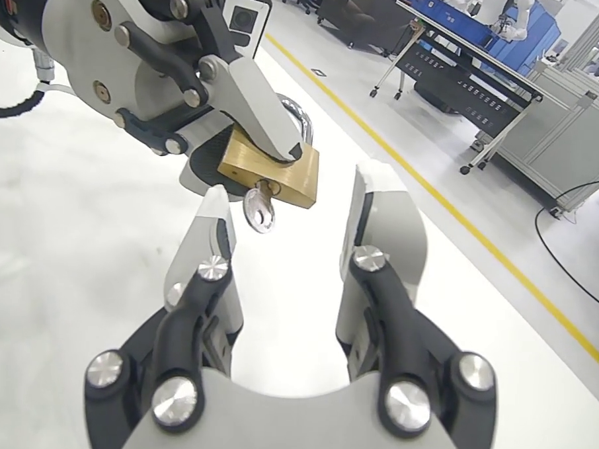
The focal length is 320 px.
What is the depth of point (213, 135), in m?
0.146
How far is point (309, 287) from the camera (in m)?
0.296
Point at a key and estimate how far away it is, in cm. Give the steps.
Position in the image: (262, 209)
Endpoints: (254, 187), (263, 233)
Apparent size = sqrt((263 - 254)^2 + (233 - 187)^2) = 47 px
Actual size: about 1.9 cm
Depth = focal length * actual size / apparent size = 320 * 1.9 / 47 = 12.9 cm
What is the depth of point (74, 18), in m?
0.128
